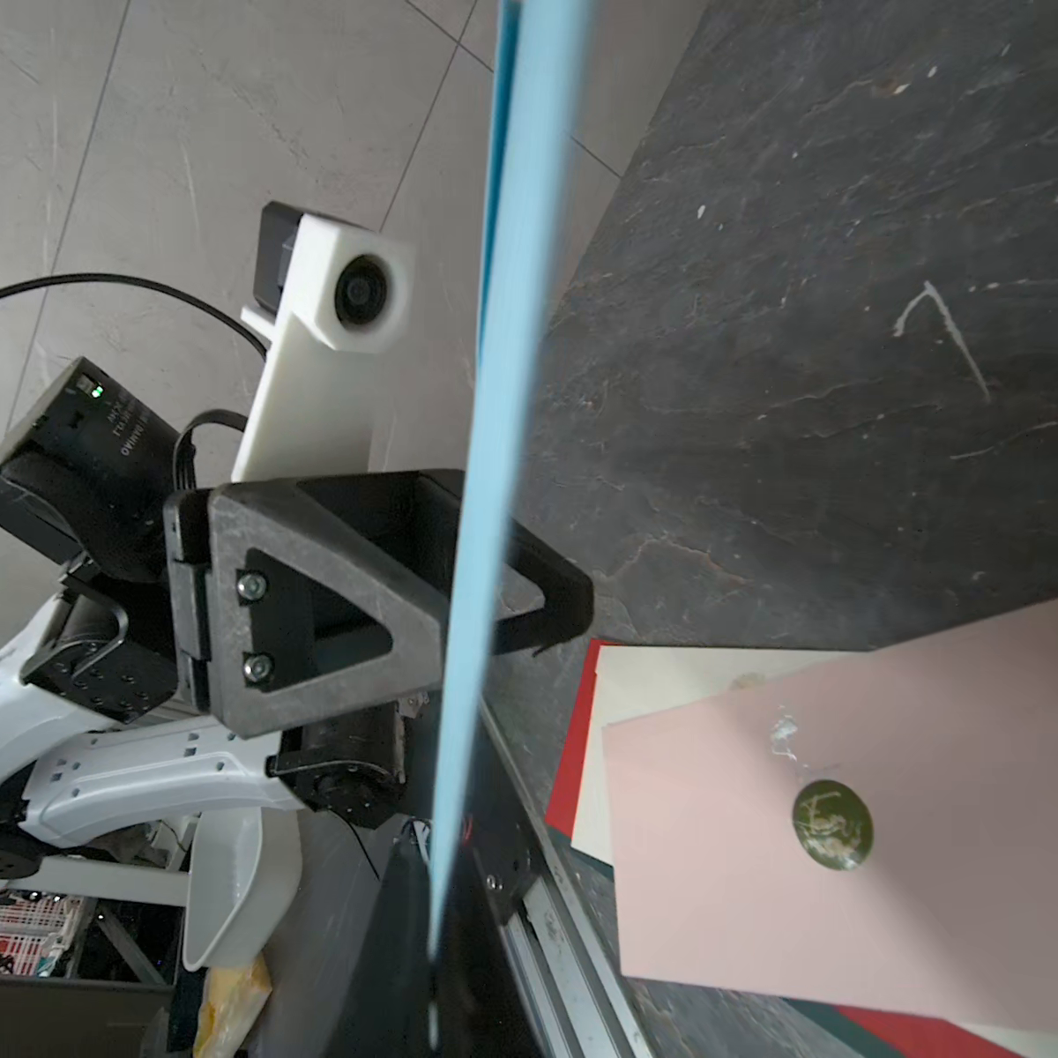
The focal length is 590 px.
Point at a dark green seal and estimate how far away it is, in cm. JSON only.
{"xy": [834, 821], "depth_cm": 23.4}
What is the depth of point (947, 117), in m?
0.29
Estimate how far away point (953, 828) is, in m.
0.20
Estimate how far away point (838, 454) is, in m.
0.28
